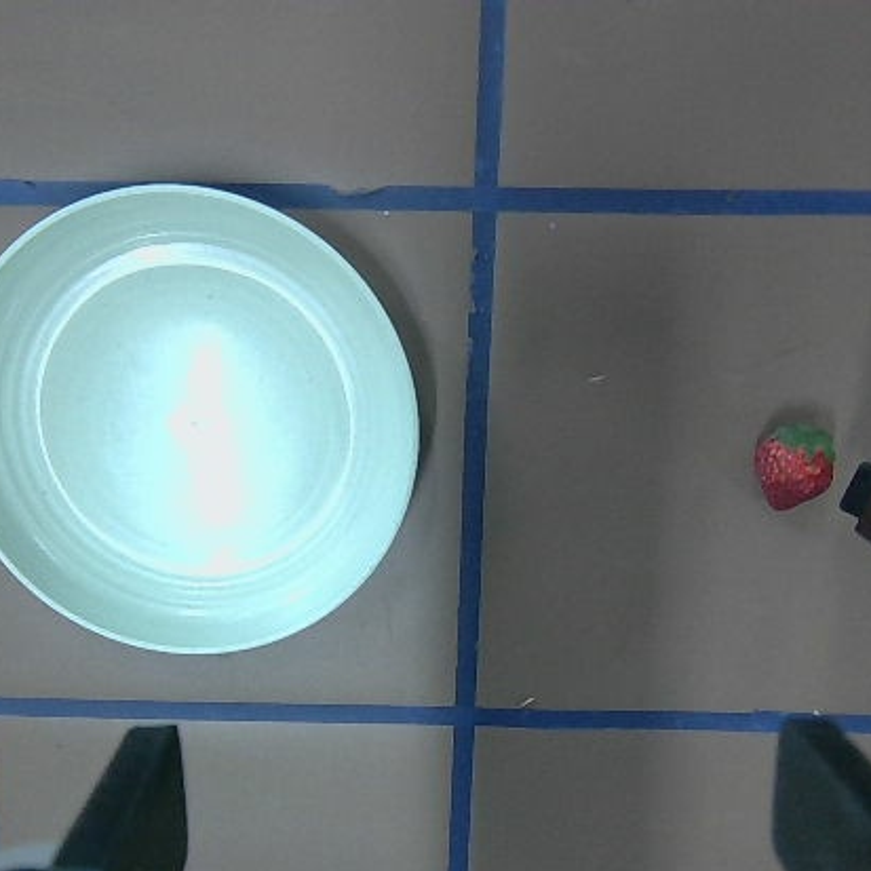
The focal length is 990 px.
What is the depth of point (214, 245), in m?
0.40
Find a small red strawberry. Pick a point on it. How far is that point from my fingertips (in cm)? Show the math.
Where the fingertips would meet: pixel (478, 742), depth: about 15.9 cm
Small red strawberry: pixel (796, 458), depth: about 41.0 cm
Ahead = object depth - fingertip depth = 41.0 - 15.9 = 25.1 cm
Right of the fingertips: about 15.0 cm
Down from the fingertips: about -5.7 cm
Straight-line distance = sqrt(ahead^2 + right^2 + down^2) = sqrt(25.1^2 + 15.0^2 + (-5.7)^2) = 29.8 cm
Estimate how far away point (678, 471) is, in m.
0.44
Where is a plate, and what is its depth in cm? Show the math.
Location: (182, 410)
Opposite edges: (181, 186), (181, 650)
Apparent size = 650 - 186 = 464 px
Actual size: about 19.8 cm
Depth = focal length * actual size / apparent size = 990 * 19.8 / 464 = 42.2 cm
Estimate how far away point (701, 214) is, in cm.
40.5
